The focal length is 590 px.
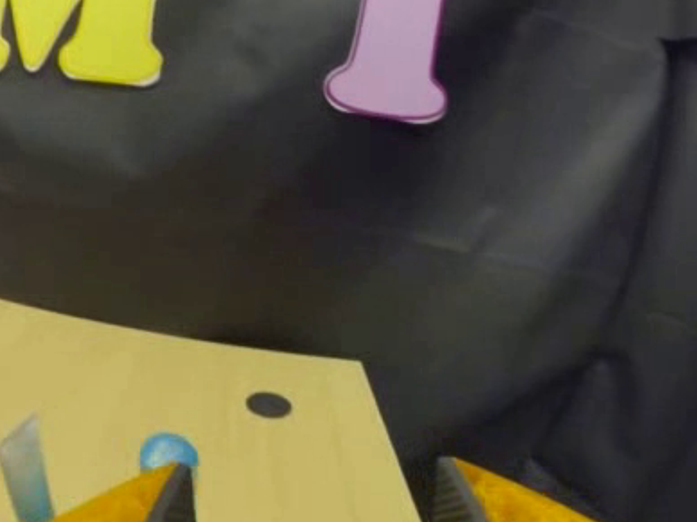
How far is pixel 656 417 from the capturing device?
2.705ft

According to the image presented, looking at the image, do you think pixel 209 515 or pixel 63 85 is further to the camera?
pixel 63 85

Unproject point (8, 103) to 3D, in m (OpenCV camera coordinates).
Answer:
(-0.455, -0.250, 0.679)

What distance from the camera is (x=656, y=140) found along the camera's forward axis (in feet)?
2.777

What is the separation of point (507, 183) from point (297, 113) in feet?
1.050

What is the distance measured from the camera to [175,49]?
684 mm

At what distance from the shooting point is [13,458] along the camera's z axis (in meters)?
0.304

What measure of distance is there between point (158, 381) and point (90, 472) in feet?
0.669

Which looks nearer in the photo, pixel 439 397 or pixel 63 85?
pixel 63 85

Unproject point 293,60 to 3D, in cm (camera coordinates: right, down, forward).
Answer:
(-6.3, -28.5, 69.3)

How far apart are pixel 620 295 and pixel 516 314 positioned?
20.6cm

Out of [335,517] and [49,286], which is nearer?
[335,517]

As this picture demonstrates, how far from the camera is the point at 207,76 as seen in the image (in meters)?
0.691

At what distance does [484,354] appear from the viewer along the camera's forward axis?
88.6cm

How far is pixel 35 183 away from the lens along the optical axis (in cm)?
71.1

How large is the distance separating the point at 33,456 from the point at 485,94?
717 mm

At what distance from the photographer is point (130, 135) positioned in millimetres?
701

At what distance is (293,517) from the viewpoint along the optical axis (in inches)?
19.29

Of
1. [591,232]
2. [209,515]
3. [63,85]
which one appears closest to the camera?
[209,515]

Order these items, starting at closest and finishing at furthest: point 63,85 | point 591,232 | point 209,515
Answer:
point 209,515 < point 63,85 < point 591,232

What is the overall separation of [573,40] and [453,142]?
274 mm

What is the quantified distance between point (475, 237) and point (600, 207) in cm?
21.8

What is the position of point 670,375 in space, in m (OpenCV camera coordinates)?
(0.510, 0.197, 0.813)
